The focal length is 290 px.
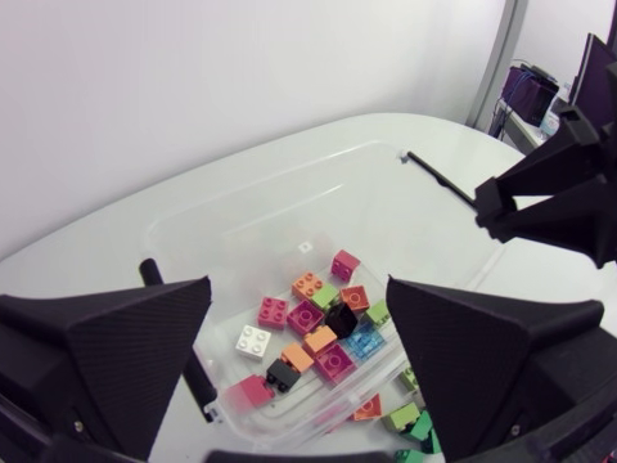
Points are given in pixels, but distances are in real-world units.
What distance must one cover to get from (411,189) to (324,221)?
0.349 ft

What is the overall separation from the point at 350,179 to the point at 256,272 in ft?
0.48

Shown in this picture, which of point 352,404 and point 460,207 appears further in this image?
point 460,207

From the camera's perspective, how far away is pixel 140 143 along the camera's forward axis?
42.7cm

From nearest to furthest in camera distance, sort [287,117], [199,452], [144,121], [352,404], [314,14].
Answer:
[352,404]
[199,452]
[144,121]
[314,14]
[287,117]

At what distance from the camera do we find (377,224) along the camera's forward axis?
373 mm

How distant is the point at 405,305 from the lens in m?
0.10

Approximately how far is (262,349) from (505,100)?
1458mm

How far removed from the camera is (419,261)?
33.9 centimetres

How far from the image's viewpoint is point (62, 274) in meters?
0.33

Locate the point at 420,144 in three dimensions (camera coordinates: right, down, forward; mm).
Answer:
(285, -214, 672)

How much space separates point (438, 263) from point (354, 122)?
1.642 feet

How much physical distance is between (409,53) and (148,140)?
747 millimetres

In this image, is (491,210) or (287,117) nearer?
(491,210)

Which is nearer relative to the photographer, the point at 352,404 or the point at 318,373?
the point at 352,404

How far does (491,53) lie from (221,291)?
0.94 metres

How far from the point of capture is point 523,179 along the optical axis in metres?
0.16

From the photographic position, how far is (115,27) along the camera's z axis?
0.881 ft

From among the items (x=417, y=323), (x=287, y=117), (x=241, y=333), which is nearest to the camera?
(x=417, y=323)

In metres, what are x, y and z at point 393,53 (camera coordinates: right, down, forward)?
(0.245, -0.491, 0.679)

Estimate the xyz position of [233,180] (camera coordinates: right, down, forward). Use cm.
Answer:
(-13.7, -9.2, 51.2)

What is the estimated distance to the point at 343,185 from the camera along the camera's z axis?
0.32m

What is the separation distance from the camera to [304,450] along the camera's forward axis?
0.25 m
